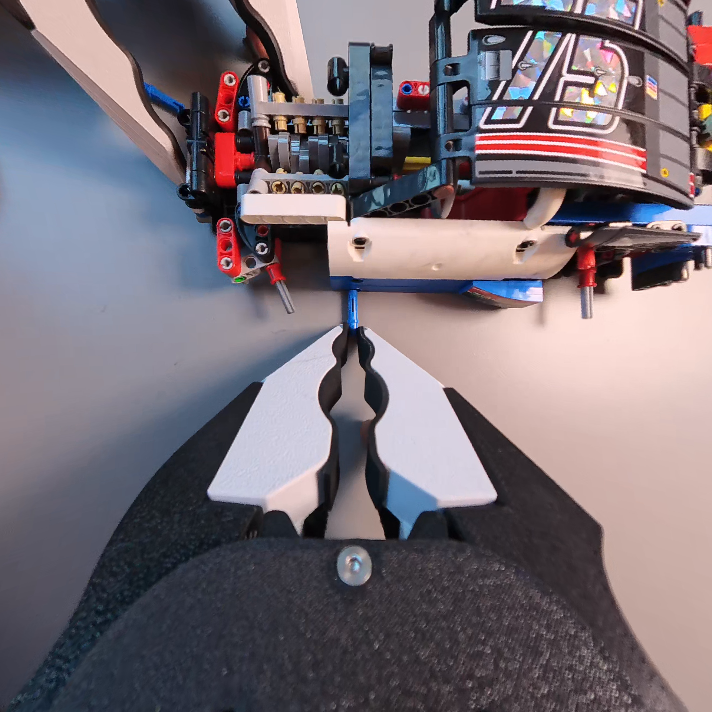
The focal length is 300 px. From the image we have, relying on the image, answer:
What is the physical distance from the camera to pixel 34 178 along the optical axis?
5.89 inches

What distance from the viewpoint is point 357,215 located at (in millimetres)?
112

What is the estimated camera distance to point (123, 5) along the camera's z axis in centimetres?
15.5

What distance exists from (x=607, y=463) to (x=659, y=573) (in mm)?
63

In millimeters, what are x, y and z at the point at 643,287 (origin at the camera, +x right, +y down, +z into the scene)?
(136, -32, 141)

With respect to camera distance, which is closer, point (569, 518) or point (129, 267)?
point (569, 518)

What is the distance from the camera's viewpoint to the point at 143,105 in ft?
0.384

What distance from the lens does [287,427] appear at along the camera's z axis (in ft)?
0.263

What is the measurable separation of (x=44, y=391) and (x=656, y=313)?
12.59 inches

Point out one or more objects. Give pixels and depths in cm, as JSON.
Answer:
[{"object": "blue side beam", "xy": [404, 286], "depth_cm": 14.5}, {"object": "white panel", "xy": [443, 250], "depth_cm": 11.6}, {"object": "blue pin", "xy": [352, 306], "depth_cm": 14.8}]

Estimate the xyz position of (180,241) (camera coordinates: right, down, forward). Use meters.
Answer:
(-0.090, -0.059, 0.153)

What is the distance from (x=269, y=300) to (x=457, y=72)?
0.114 metres

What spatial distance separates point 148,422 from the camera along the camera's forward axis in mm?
148

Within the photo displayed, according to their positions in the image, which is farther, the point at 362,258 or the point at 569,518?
the point at 362,258

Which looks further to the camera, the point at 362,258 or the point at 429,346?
the point at 429,346

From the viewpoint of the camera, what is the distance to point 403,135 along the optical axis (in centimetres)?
11.1

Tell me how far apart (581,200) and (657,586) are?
19.9cm

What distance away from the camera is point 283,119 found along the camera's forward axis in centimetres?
12.3
